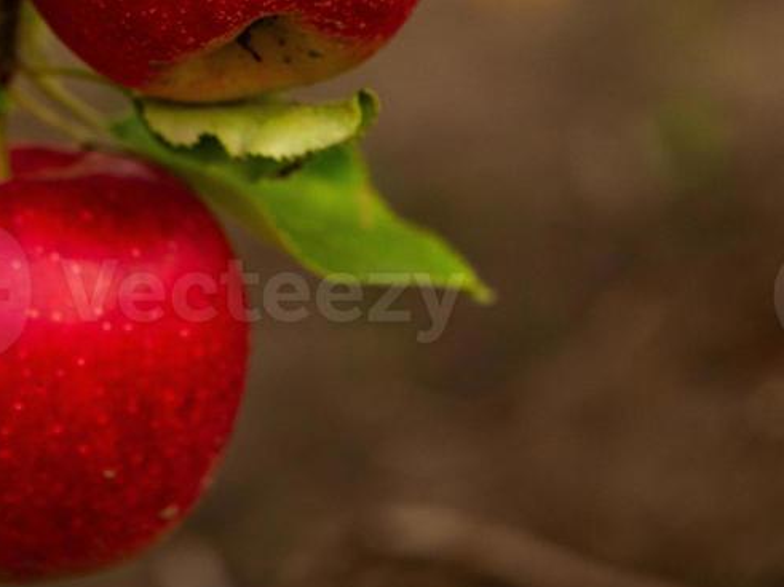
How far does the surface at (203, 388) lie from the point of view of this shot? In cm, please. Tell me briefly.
Roughly 48.0cm from the viewpoint.

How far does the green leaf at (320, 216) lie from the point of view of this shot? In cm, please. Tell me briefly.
Roughly 50.3cm from the viewpoint.

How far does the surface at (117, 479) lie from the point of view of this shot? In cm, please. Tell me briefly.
Roughly 47.5cm from the viewpoint.

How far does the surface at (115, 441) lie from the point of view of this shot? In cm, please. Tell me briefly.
Roughly 47.2cm from the viewpoint.

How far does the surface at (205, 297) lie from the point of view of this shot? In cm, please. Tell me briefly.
Roughly 47.7cm from the viewpoint.

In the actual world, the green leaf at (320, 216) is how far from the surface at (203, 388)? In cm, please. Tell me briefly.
Around 4.0cm, point to point.

